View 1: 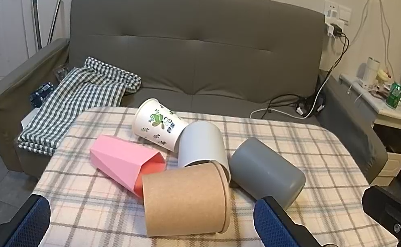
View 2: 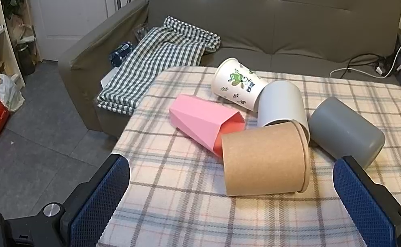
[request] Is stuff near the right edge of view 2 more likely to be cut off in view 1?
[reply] no
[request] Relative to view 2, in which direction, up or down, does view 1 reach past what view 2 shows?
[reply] up
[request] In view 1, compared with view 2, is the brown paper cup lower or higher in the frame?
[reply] lower
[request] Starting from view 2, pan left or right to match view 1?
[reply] right
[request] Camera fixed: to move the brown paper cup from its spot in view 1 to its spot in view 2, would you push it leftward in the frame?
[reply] no
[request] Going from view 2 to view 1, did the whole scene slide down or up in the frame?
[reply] down
